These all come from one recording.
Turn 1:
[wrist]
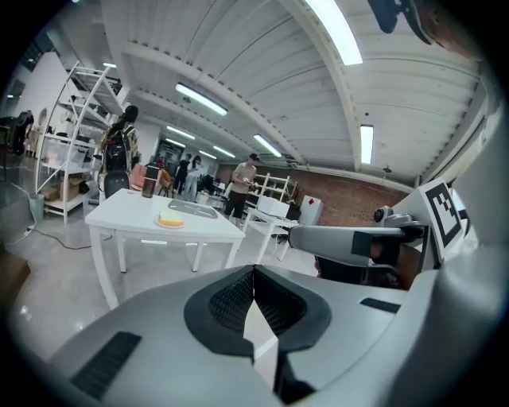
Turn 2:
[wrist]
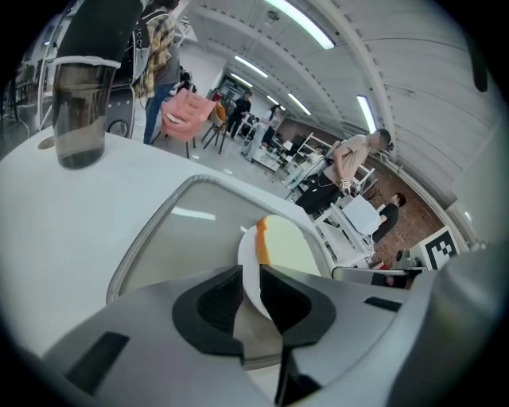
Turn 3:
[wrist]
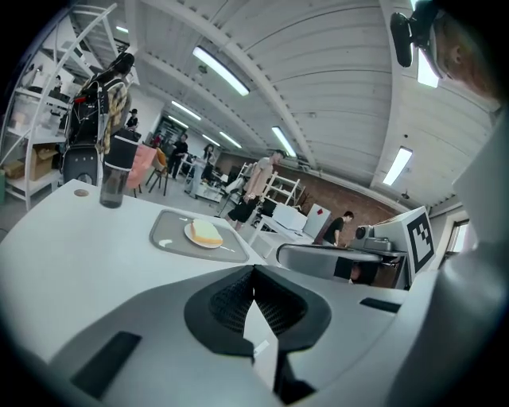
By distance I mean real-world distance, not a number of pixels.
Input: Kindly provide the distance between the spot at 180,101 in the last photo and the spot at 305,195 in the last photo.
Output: 5.98 m.
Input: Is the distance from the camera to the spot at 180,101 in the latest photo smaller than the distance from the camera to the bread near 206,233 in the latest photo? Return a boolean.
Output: False
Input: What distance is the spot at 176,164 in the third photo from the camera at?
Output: 3.76 m.
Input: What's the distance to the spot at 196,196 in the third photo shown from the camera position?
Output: 3.55 m.
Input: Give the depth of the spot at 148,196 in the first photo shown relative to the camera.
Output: 0.70 m.
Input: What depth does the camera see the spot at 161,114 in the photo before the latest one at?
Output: 1.14 m.
